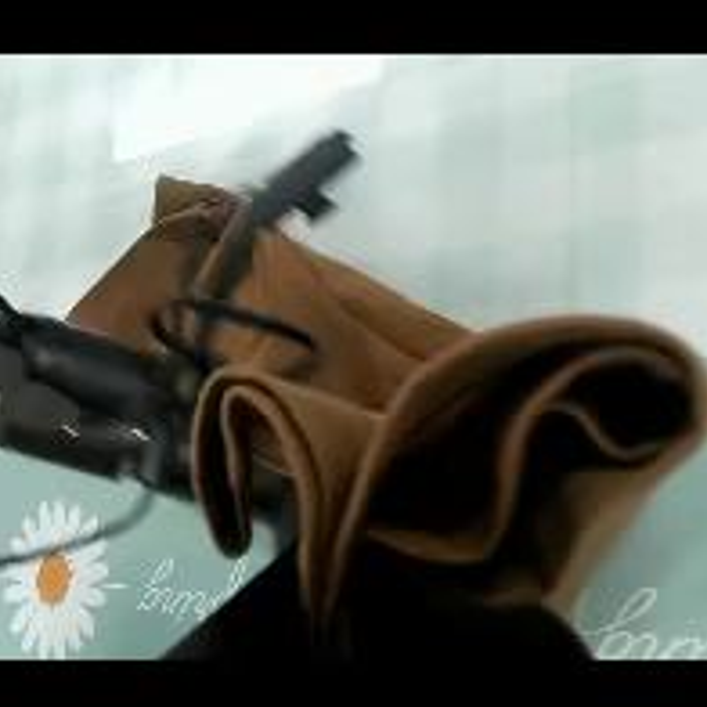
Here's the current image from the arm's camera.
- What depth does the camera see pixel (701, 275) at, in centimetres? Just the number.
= 42.1
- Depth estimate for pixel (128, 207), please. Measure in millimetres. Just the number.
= 659
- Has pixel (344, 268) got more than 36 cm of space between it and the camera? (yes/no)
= yes
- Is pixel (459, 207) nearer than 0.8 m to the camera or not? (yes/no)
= yes
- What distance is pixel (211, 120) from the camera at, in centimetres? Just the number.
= 62.6
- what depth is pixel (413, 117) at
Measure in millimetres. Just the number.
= 531
